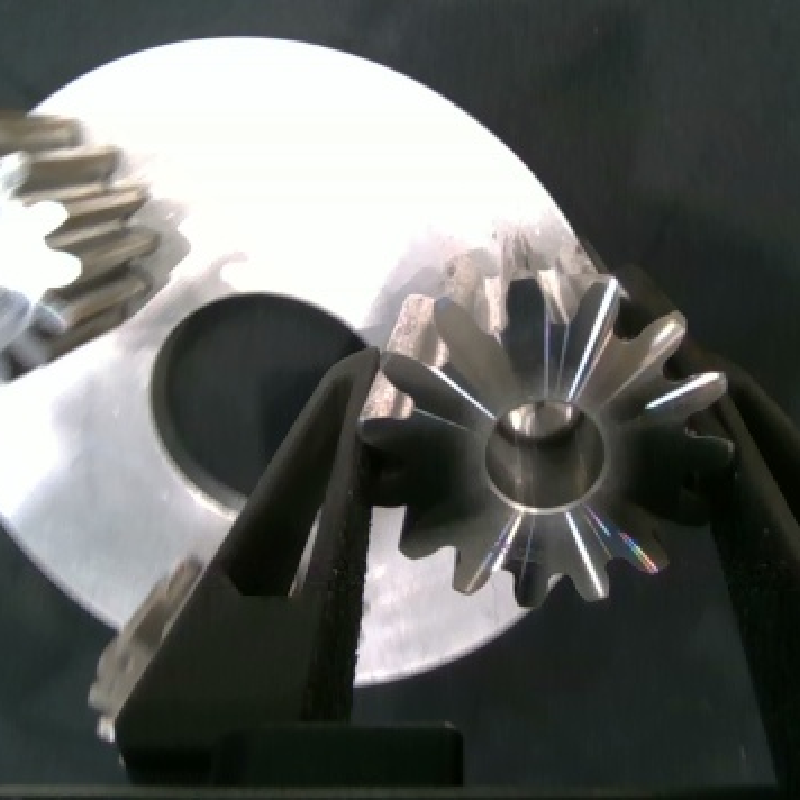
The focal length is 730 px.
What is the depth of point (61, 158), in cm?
10.6
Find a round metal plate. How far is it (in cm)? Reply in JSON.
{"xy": [326, 178], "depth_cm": 12.5}
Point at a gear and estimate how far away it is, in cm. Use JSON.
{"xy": [540, 448], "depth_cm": 10.0}
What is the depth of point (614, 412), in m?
0.094
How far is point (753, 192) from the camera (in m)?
0.130
